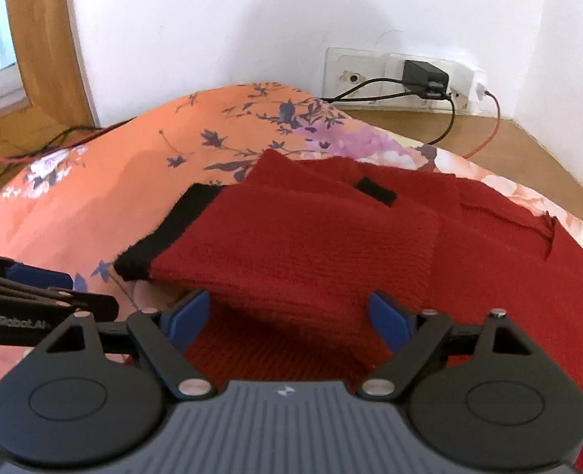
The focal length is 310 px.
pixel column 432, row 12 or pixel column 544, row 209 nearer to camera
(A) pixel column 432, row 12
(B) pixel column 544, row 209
B
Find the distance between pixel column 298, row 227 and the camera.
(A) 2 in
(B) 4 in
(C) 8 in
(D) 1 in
C
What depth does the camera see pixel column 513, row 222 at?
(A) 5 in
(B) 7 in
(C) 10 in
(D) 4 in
C
